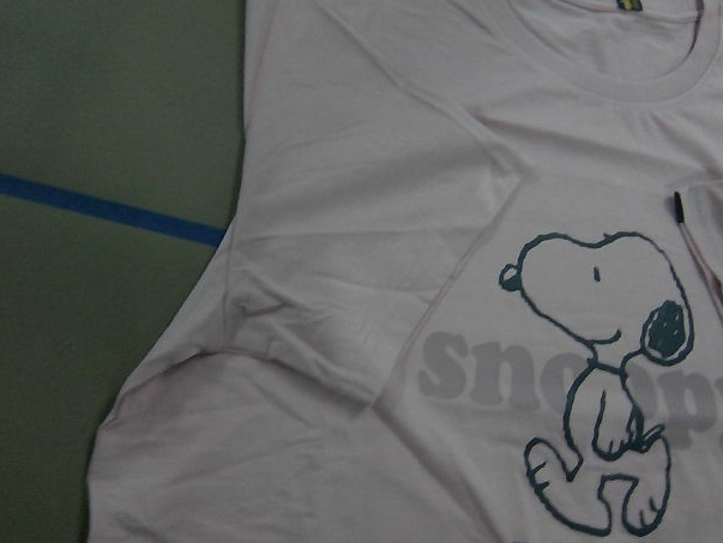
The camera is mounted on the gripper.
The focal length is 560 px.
depth order pixel (210, 379) vs pixel (717, 104) - farther	Pixel (717, 104)
camera range to pixel (217, 72)	31.7 cm
pixel (209, 290) distance from viewpoint	28.8 cm
sensor-to-pixel (13, 278) distance	27.3 cm
